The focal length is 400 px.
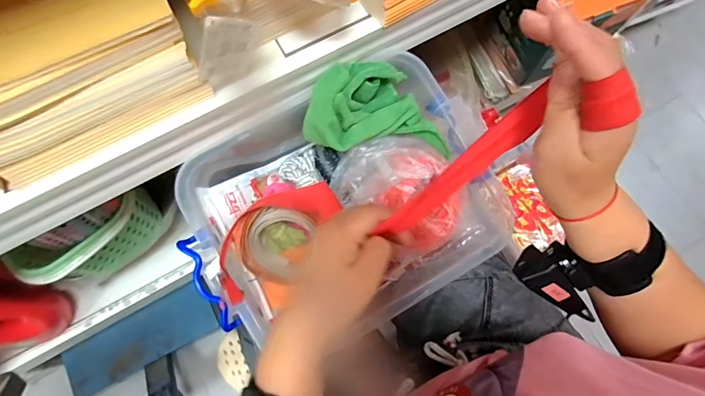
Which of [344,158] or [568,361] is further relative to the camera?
[344,158]

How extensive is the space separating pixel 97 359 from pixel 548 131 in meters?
0.923

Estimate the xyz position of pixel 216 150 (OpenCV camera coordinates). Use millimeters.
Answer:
(-147, -51, 435)

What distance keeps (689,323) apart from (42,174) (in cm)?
55.7

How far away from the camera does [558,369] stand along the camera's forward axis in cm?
25.4

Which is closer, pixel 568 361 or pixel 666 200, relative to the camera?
pixel 568 361

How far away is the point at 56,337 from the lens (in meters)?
0.762

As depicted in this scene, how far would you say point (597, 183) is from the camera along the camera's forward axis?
267 mm

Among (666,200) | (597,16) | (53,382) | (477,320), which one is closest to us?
(477,320)

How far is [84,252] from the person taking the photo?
0.560 metres

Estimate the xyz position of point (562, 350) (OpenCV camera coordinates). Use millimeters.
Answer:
(143, 103, 274)

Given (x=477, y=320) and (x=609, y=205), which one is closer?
(x=609, y=205)

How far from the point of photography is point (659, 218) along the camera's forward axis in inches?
42.42

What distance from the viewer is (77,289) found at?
77.1 centimetres

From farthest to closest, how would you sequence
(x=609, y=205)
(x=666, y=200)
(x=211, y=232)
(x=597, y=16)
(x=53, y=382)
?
1. (x=666, y=200)
2. (x=53, y=382)
3. (x=597, y=16)
4. (x=211, y=232)
5. (x=609, y=205)

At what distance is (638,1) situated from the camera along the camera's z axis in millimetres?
591

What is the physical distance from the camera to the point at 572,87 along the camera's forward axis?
0.824ft

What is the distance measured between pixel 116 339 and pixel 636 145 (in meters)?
1.289

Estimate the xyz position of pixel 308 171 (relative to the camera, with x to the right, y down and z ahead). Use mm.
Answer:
(-53, -32, 489)

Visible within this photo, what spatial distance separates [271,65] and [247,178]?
0.502 ft

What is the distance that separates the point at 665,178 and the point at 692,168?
0.231ft

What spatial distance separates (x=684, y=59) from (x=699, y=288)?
3.728 feet

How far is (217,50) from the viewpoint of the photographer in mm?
340
